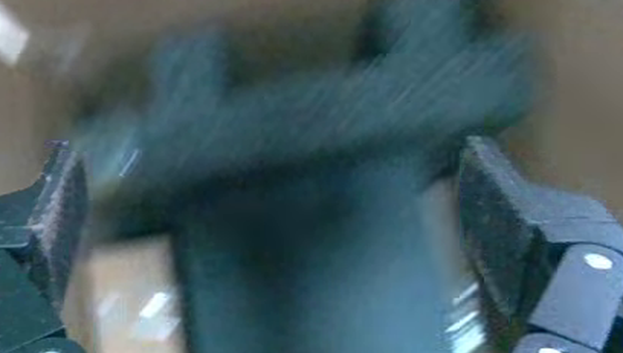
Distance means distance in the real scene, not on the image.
Q: What distance is there between the spot at pixel (419, 219) and the spot at pixel (135, 228)?
A: 165 mm
Q: Please tell me the depth of the spot at pixel (135, 228) as seen from the camera.
A: 385 mm
Q: In this picture, how far from the camera is the spot at pixel (272, 210)?
A: 389 mm
Q: Can you tell how far the spot at pixel (471, 295) is from the camera?
A: 392 mm
Q: depth of the spot at pixel (193, 277)
A: 384 mm
Q: Tell me if the spot at pixel (457, 294) is beyond 200 mm from the camera. Yes or no?
A: Yes
